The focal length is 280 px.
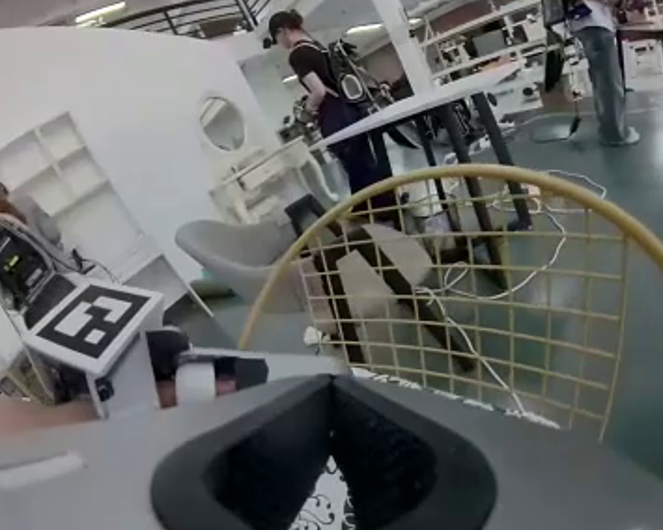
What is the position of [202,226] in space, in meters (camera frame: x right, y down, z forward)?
(-0.336, -0.096, 0.694)

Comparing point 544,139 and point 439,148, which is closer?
point 544,139

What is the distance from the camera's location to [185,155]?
210.7 cm

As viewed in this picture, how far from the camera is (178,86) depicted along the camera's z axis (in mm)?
2001

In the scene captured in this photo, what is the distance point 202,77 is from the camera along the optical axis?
84.37 inches

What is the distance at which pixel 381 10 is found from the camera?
244.3 centimetres

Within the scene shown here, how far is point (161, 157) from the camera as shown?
77.09 inches

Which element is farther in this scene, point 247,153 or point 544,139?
point 247,153

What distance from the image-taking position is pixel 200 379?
0.14m

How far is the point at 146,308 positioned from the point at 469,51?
150.92 inches

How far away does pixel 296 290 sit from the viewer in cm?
53.3

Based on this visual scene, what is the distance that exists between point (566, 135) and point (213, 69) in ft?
10.34

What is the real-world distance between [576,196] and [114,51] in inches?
115.74

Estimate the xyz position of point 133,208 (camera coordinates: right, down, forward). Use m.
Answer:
(-1.478, -0.401, 1.827)

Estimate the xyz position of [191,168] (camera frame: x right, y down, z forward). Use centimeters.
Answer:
(-118.4, -79.5, 214.9)

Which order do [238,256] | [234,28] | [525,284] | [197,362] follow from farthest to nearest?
[234,28] → [525,284] → [238,256] → [197,362]

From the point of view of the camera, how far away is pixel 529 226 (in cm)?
112.6

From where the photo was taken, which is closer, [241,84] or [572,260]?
[572,260]

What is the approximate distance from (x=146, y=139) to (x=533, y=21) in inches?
140.20

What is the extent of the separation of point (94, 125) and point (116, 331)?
7.925 ft

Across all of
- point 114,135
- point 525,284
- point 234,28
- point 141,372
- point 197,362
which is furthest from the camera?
point 234,28

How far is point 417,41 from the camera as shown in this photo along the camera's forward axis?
257.5 centimetres

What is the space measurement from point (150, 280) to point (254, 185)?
1103 millimetres
